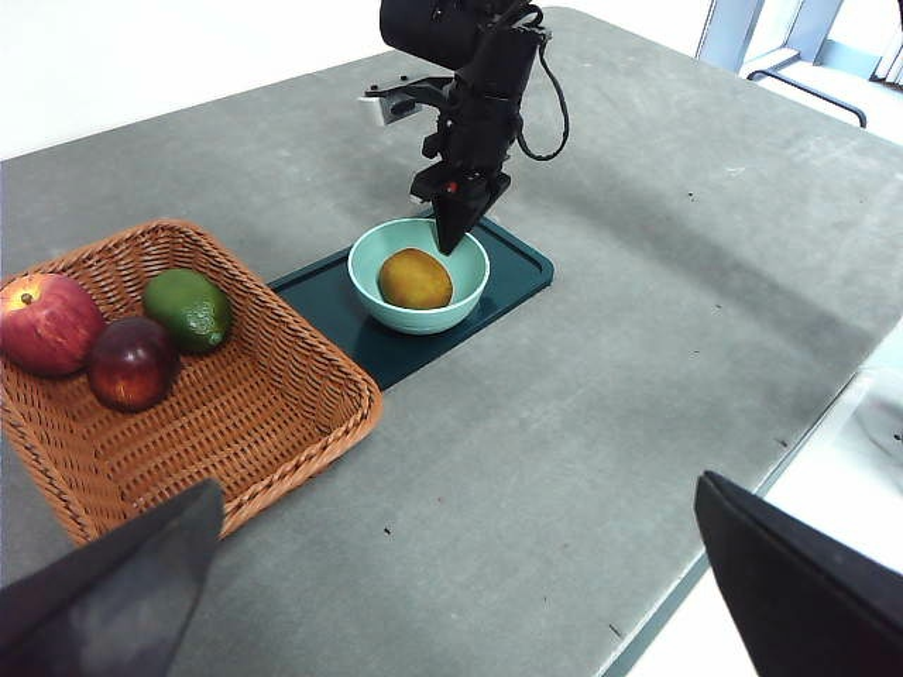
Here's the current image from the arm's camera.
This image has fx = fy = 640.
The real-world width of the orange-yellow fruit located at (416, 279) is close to 2.5 in.
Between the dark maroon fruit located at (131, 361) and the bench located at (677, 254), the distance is 20.7 in.
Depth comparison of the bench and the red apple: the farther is the bench.
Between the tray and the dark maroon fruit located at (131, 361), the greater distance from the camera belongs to the tray.
